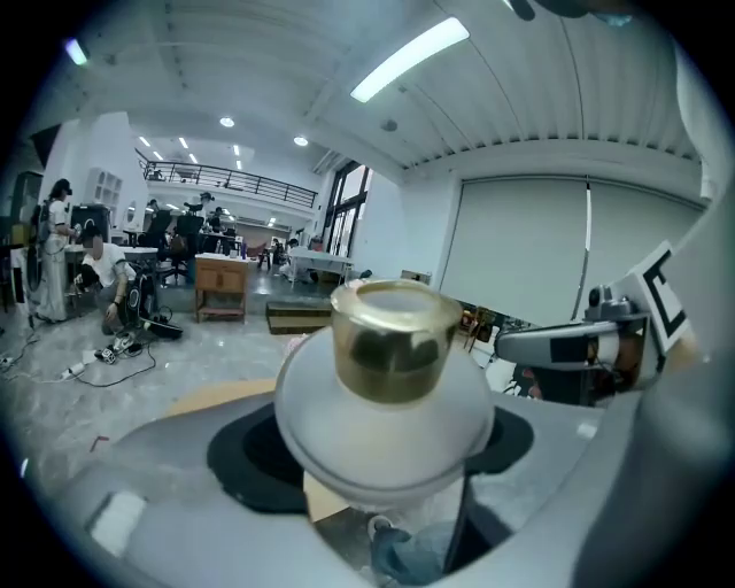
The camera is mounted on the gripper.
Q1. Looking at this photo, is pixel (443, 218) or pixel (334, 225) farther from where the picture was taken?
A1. Pixel (334, 225) is further away.

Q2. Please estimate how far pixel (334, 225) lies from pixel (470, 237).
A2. That's roughly 14.2 ft.

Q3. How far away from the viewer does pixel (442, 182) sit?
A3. Roughly 7.0 ft.

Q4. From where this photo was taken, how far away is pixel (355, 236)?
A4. Roughly 13.5 ft from the viewpoint.

